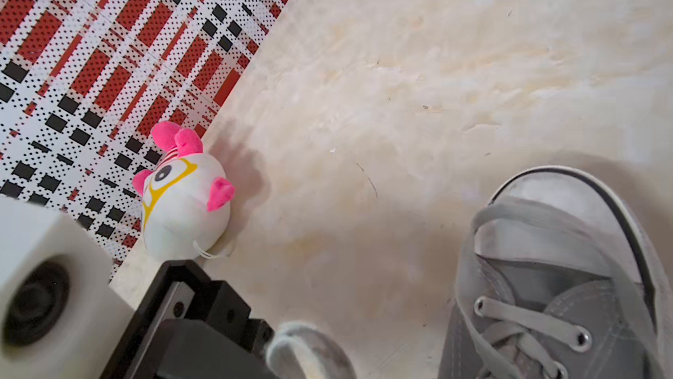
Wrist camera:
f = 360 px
Query: Using the grey sneaker as the baseline, is the pink-striped plush toy farther from the camera or closer to it?
[A] farther [B] closer
Result: A
Query: relative to the grey sneaker, is the pink-striped plush toy left or right in the picture?
[A] right [B] left
Result: B
Query: Is the pink-striped plush toy too wide for gripper fingers that max out at 2 inches?
[A] Yes [B] No
Result: A
Query: Considering only the image's vertical axis, to reach the grey sneaker, which way does the pink-striped plush toy need to move?
[A] down [B] up
Result: A
